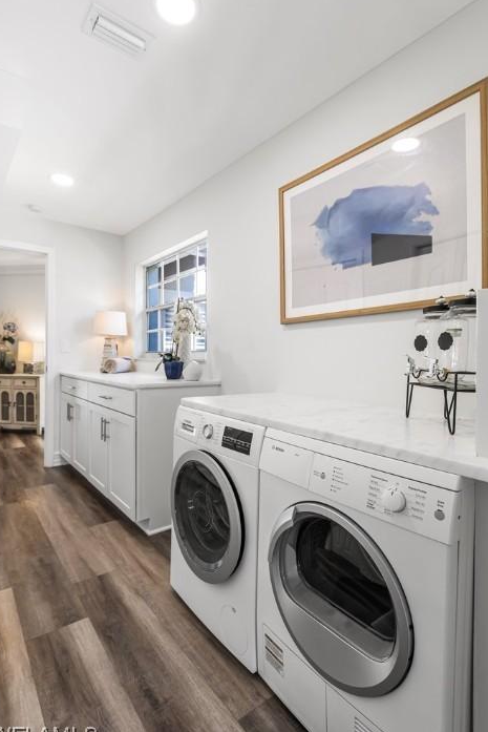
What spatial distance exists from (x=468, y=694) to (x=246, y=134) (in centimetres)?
259

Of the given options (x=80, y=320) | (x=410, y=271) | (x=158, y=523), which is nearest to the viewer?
(x=410, y=271)

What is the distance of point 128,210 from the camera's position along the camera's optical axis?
3.41 metres

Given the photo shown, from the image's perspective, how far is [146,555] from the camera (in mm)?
2120

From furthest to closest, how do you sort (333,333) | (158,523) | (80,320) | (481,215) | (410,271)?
(80,320) > (158,523) > (333,333) > (410,271) > (481,215)

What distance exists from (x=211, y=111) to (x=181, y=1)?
66 cm

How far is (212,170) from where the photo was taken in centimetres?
267

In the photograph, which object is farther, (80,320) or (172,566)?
(80,320)

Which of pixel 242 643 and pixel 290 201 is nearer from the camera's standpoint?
pixel 242 643

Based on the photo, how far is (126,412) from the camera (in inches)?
94.2

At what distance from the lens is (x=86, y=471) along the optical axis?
120 inches

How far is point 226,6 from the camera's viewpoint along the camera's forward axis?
1.38 metres

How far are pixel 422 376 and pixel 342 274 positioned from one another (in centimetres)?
72

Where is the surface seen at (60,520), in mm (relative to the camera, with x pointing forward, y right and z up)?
(2512, -1238, -1036)

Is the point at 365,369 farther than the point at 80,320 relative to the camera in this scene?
No

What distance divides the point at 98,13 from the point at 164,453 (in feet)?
7.13

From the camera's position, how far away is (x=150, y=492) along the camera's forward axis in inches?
92.5

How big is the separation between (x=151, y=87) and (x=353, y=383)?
1.78m

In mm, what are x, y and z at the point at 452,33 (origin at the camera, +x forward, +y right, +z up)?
(1419, 810, 1292)

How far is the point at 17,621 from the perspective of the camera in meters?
1.59

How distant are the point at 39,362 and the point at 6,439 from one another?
4.31ft

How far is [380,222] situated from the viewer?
1666 millimetres

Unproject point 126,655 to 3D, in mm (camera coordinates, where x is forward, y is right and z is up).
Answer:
(1416, -442, -1084)
